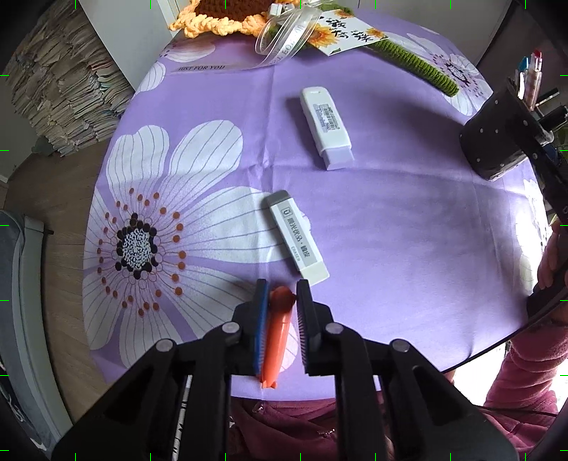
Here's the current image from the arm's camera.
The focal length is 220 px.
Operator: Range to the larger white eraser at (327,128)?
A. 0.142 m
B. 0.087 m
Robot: A. 0.142 m
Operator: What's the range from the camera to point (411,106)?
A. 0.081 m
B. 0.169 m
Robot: B. 0.169 m
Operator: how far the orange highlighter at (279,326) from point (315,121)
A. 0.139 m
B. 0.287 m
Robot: A. 0.139 m
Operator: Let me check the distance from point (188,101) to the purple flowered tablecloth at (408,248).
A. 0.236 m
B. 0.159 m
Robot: A. 0.236 m
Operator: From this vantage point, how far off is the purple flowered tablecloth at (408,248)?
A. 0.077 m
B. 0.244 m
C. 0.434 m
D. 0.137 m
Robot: D. 0.137 m
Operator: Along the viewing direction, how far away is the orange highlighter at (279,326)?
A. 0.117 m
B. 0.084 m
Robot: A. 0.117 m
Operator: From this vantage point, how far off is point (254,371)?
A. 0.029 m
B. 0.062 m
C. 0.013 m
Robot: B. 0.062 m
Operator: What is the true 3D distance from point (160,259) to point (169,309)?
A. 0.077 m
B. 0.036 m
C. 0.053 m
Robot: B. 0.036 m
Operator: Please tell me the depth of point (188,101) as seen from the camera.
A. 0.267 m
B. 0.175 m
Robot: B. 0.175 m
